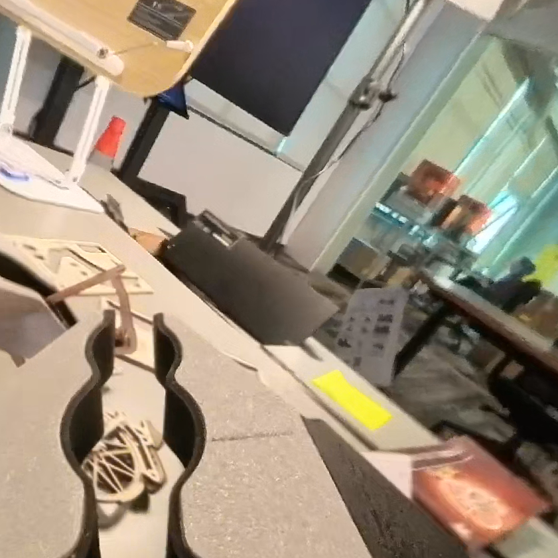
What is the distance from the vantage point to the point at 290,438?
0.091 metres

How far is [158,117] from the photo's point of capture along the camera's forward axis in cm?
205.2

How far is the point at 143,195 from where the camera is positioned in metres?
2.172

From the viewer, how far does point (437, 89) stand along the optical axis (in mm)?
5537

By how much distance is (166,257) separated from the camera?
2.506 ft

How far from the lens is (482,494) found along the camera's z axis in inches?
19.77
